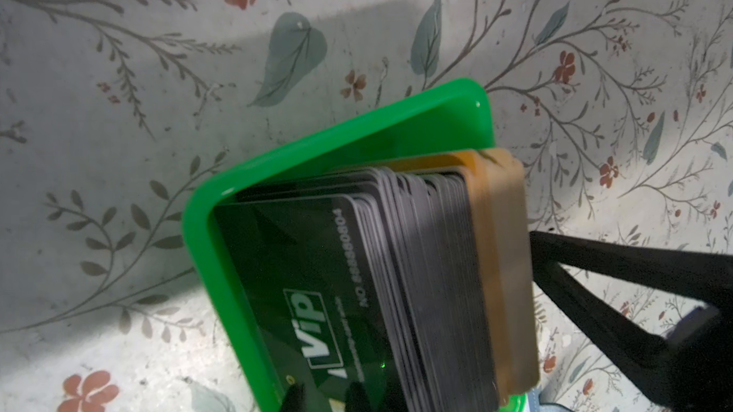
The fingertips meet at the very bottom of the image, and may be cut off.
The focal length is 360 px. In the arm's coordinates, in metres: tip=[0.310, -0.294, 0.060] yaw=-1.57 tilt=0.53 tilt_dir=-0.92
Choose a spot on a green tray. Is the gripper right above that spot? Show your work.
Green tray: at (440, 119)
Spot straight below the gripper: (282, 348)
Offset right in the image ≈ 0.048 m
Offset up in the image ≈ 0.071 m
Image right, in the arm's axes = (cos(yaw), sin(yaw)) = (cos(-1.57), sin(-1.57)) = (0.001, -1.000)
Image up, in the arm's axes = (-sin(yaw), cos(yaw)) = (1.000, 0.001)
Move = offset right × image right + offset up × image up = 0.048 × (0.001, -1.000) + 0.071 × (1.000, 0.001) = (0.071, -0.048) m
New position = tip + move = (0.310, -0.294) + (0.071, -0.048) = (0.381, -0.342) m
Distance to move = √(0.071² + (-0.048)²) = 0.086 m
Lined up (within 0.02 m)? 0.086 ≥ 0.02, so no
